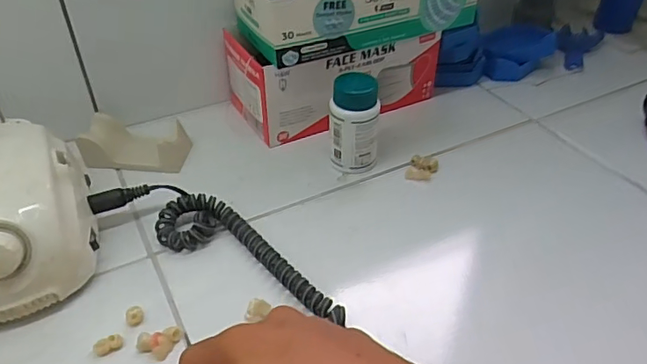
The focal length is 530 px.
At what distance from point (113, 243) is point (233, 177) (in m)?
0.12

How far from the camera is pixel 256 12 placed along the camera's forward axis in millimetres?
457

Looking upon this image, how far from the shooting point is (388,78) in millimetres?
535

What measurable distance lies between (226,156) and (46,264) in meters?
0.20

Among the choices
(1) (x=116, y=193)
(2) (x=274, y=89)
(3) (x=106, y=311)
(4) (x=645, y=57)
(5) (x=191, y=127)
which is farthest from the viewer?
(4) (x=645, y=57)

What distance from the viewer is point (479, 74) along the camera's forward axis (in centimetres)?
61.5

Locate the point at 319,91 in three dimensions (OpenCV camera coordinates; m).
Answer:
(-0.004, -0.087, 0.501)

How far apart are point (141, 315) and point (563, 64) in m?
0.56

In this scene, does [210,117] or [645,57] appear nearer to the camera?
[210,117]

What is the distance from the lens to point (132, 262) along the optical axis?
399 millimetres

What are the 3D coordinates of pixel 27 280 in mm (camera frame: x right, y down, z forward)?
(-196, 65, 348)

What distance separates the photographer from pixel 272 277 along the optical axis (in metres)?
0.39

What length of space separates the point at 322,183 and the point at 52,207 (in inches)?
8.59

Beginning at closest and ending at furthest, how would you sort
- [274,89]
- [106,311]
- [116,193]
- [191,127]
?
[106,311] < [116,193] < [274,89] < [191,127]

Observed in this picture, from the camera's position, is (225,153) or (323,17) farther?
(225,153)

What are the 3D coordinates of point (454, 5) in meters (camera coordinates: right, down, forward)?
(0.124, -0.168, 0.500)

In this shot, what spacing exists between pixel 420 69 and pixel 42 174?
36.9 cm

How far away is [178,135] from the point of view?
49.9 cm

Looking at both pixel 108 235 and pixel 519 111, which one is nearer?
pixel 108 235

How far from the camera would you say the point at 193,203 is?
42.4 centimetres

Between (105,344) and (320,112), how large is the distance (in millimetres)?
280

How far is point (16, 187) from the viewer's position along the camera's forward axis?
0.35 meters

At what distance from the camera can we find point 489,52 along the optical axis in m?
0.61
